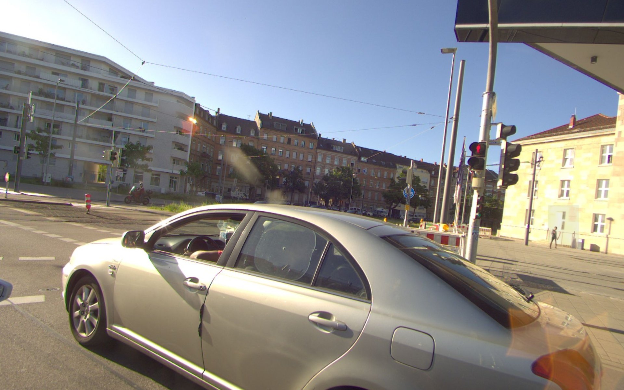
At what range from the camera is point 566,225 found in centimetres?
3645

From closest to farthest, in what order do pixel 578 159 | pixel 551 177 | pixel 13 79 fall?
pixel 578 159, pixel 551 177, pixel 13 79

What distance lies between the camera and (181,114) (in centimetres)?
6097

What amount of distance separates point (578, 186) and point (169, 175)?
204 feet

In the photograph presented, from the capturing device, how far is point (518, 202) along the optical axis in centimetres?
4168

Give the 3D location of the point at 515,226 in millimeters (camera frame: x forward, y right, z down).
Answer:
(41657, 26282, 2866)

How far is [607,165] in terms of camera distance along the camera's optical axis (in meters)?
33.2

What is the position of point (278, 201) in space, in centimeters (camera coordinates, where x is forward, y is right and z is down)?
(7258, -792, -60)

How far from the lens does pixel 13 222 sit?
9866mm

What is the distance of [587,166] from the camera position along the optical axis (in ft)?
115

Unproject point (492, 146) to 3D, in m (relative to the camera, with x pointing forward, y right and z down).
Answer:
(6.38, 3.57, -1.10)

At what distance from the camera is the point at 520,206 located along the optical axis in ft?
136

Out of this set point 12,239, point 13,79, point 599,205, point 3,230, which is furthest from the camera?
point 13,79

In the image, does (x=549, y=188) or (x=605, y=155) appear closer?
(x=605, y=155)

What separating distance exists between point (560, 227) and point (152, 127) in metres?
64.1

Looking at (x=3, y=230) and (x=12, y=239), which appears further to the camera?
(x=3, y=230)

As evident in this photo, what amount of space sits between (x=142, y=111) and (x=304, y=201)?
3524 cm

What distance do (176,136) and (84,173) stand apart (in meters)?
16.5

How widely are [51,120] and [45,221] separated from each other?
5588 cm

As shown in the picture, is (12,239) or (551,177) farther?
(551,177)

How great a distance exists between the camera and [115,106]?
56.5 metres

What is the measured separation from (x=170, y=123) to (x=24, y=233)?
5751 cm

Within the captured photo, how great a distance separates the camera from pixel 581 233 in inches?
1364
